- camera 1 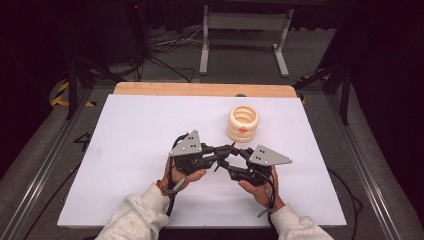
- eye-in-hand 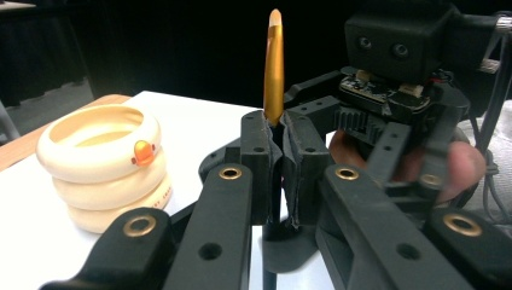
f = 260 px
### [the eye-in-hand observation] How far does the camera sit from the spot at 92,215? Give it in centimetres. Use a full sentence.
The spot at 92,215 is at a depth of 23.8 cm.

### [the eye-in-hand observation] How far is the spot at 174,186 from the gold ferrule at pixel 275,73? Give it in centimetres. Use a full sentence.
The 3D distance between the spot at 174,186 and the gold ferrule at pixel 275,73 comes to 24.1 cm.

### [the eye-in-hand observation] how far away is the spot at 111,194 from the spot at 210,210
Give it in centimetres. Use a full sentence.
Between the spot at 210,210 and the spot at 111,194, the distance is 20.2 cm.

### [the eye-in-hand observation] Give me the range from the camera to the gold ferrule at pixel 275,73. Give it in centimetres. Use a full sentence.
The camera sees the gold ferrule at pixel 275,73 at a depth of 11.4 cm.

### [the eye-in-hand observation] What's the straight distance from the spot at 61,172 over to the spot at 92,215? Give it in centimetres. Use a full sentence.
Going straight from the spot at 61,172 to the spot at 92,215 covers 5.2 cm.

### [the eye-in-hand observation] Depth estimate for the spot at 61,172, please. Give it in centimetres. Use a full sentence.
The spot at 61,172 has a depth from the camera of 20.8 cm.

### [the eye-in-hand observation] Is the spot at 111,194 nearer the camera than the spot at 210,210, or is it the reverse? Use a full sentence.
Of the spot at 111,194 and the spot at 210,210, the lower depth value goes to the spot at 210,210.

